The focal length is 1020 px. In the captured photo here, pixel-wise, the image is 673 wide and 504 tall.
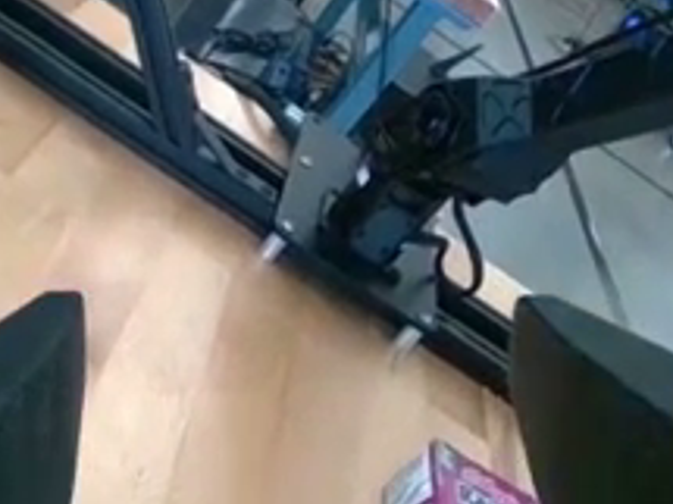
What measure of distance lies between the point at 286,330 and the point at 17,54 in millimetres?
245

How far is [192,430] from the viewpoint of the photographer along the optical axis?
48.5 centimetres

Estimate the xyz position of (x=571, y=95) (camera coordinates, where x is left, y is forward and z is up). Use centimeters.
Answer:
(-12.9, 58.6, 8.9)

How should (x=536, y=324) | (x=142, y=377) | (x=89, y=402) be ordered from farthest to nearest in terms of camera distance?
(x=142, y=377) → (x=89, y=402) → (x=536, y=324)

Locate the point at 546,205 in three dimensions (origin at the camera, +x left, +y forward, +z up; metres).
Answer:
(-0.788, 4.034, 0.190)

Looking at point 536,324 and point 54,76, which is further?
point 54,76

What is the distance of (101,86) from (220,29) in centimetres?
237.2

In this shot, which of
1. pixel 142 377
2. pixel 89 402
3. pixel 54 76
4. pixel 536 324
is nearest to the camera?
pixel 536 324

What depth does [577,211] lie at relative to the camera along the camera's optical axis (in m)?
4.19

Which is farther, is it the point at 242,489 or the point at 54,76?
the point at 54,76

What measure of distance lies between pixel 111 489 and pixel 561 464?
355 mm

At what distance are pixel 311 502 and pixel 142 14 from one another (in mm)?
303

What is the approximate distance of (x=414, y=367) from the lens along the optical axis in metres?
0.67

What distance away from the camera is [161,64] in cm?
62.0

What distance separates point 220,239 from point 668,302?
360.2 centimetres

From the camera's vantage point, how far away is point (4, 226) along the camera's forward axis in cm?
50.7

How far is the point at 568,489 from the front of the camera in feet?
0.32

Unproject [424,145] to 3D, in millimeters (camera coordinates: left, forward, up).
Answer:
(-52, 635, 67)

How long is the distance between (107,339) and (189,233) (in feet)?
0.44

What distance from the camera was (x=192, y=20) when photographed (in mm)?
3038

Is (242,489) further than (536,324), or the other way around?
(242,489)

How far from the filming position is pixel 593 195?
4.46m

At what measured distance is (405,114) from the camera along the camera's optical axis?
2.124 feet
